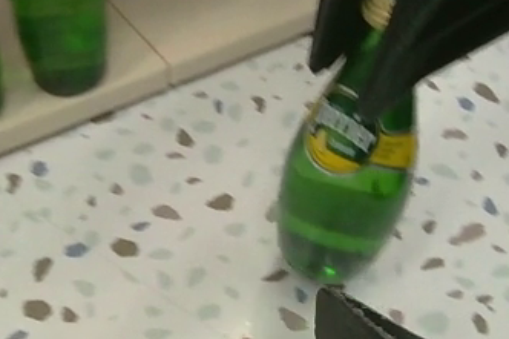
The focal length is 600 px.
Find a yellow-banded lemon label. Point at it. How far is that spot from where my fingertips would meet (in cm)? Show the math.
Where the fingertips would meet: at (139, 301), depth ~ 14.8 cm
Yellow-banded lemon label: at (344, 143), depth ~ 27.4 cm
Ahead = object depth - fingertip depth = 27.4 - 14.8 = 12.6 cm
Right of the fingertips ~ 8.7 cm
Down from the fingertips ~ -5.2 cm
Distance = sqrt(ahead**2 + right**2 + down**2) = sqrt(12.6**2 + 8.7**2 + (-5.2)**2) = 16.2 cm
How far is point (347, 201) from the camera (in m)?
0.294
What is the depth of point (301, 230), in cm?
32.7
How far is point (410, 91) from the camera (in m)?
0.261
